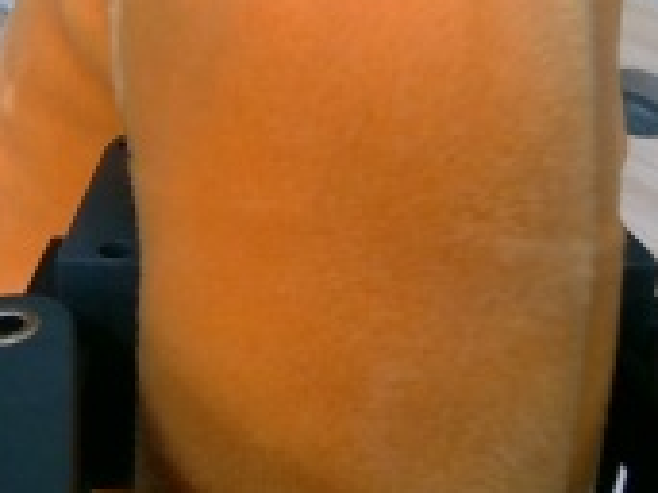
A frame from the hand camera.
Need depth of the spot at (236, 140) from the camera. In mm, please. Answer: 68 mm
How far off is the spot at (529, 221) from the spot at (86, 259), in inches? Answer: 1.7 in
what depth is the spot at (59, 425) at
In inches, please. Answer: 2.5 in
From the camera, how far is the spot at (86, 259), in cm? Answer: 8.2 cm
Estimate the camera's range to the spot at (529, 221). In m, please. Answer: 0.067 m
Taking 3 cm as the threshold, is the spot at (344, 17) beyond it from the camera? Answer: yep
